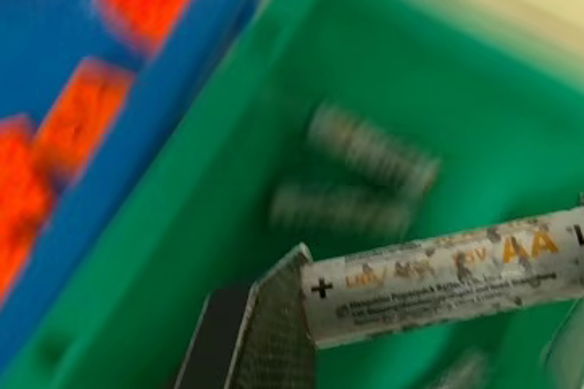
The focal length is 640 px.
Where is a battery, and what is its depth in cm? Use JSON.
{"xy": [531, 260], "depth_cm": 10.1}
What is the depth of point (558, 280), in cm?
10.1
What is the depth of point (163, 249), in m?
0.14
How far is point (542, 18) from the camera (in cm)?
28.1
